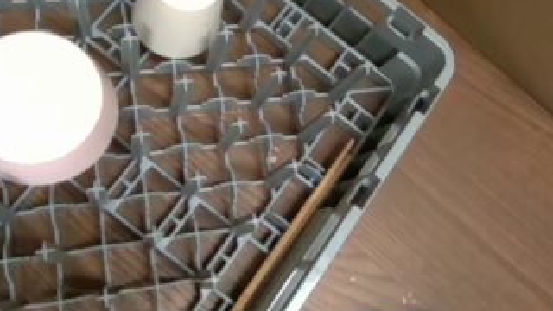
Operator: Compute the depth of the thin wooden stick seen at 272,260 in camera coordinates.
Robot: Around 48.3 cm.
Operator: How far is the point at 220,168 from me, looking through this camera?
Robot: Its depth is about 49.9 cm.
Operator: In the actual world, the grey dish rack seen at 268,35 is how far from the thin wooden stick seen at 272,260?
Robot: ~20.9 cm
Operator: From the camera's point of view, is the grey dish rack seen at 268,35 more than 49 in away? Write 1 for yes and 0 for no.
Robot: 0
